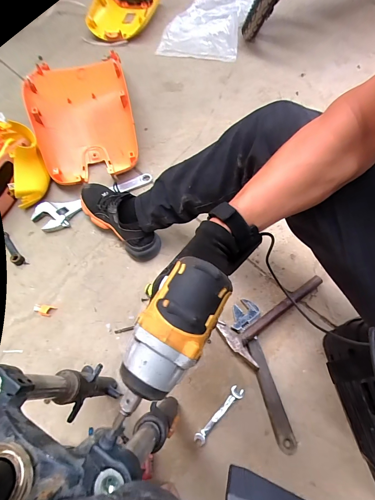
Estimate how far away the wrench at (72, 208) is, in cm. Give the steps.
Edge pixels: (31, 215), (151, 182)
Actual size across the view ≈ 36.5 cm
Apparent size = √((151 − 31)² + (215 − 182)²) = 124 px
Focal length ≈ 270 px
Distance from the camera = focal length × actual size / apparent size = 270 × 36.5 / 124 = 79.5 cm
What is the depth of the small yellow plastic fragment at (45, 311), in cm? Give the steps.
Edge pixels: (34, 306), (56, 309)
Actual size across the view ≈ 5.5 cm
Apparent size = √((56 − 34)² + (309 − 306)²) = 22 px
Distance from the camera = focal length × actual size / apparent size = 270 × 5.5 / 22 = 67.5 cm
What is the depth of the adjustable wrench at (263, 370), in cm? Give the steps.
Edge pixels: (240, 301), (291, 454)
Actual size across the view ≈ 34.4 cm
Apparent size = √((291 − 240)² + (454 − 301)²) = 161 px
Distance from the camera = focal length × actual size / apparent size = 270 × 34.4 / 161 = 57.7 cm
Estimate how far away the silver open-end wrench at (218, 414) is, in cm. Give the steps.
Edge pixels: (240, 388), (197, 443)
Actual size across the view ≈ 14.0 cm
Apparent size = √((240 − 197)² + (443 − 388)²) = 70 px
Distance from the camera = focal length × actual size / apparent size = 270 × 14.0 / 70 = 54.0 cm
